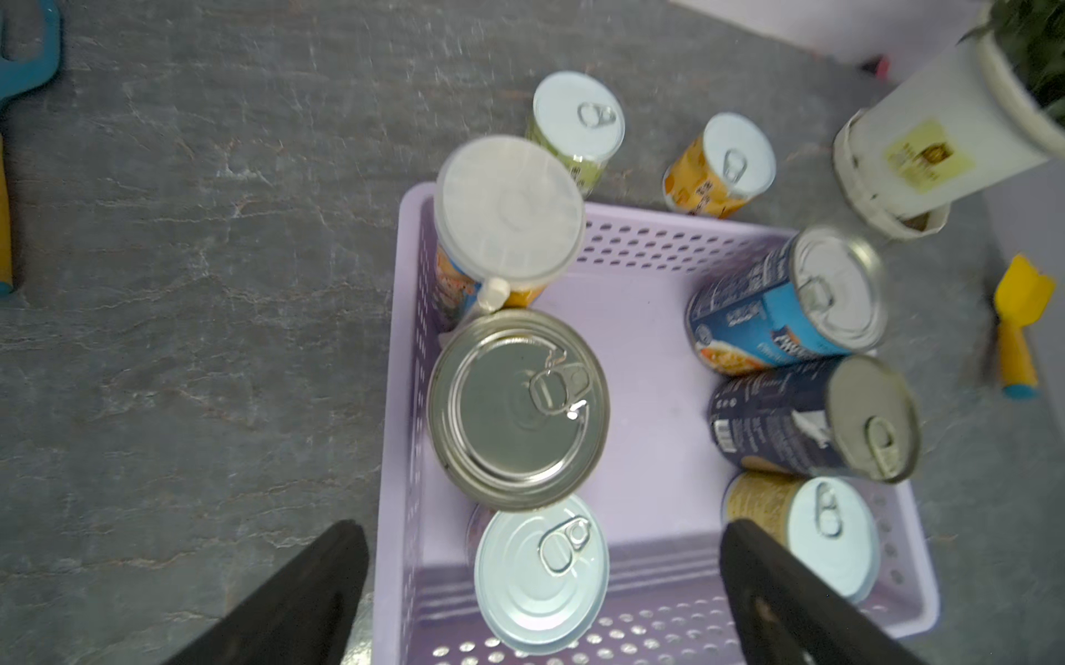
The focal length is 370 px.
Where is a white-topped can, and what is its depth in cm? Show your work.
Position in the image: (542, 575)
Edge pixels: (476, 594), (609, 563)
Size in pixels = sqrt((609 - 476)^2 + (594 - 563)^2) = 137 px
Physical size: about 7.5 cm
Distance = focal length * physical size / size in pixels = 370 * 7.5 / 137 = 20.3 cm
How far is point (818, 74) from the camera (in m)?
0.500
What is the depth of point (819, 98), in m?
0.486
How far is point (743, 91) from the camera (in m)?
0.449
